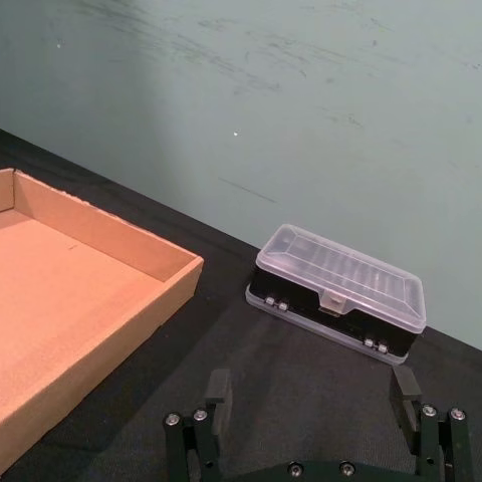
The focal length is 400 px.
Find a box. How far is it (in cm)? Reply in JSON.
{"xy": [320, 285], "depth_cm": 33.6}
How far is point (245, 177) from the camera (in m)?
0.725
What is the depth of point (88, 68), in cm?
75.8
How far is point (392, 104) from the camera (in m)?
0.599
